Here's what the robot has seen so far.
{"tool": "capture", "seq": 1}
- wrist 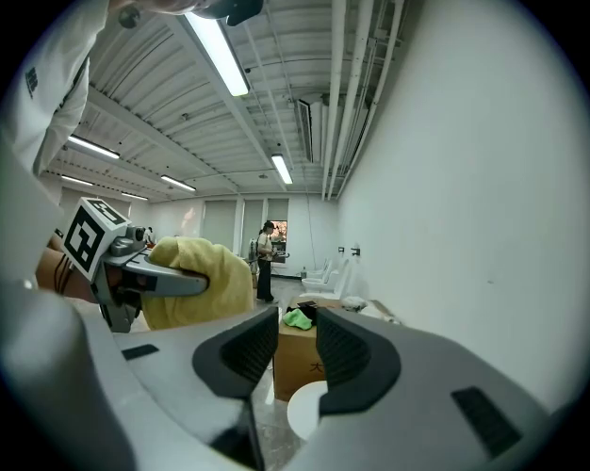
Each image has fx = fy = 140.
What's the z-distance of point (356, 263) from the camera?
about 1.96m
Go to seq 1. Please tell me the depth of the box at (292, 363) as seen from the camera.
about 0.67m
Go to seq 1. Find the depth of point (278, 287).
about 3.31m
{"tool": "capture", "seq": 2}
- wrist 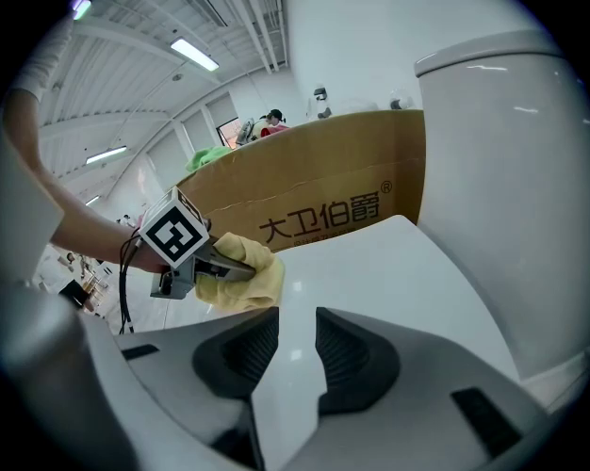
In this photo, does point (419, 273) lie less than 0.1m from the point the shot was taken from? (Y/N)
N
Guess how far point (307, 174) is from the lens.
about 0.32m
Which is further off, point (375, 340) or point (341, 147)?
point (341, 147)
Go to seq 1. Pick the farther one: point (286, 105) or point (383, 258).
point (286, 105)
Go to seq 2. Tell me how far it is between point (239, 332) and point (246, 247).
about 0.20m
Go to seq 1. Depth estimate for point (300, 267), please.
about 4.08m
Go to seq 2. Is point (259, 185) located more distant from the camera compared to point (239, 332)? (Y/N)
Y
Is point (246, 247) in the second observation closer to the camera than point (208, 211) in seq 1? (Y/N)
Y
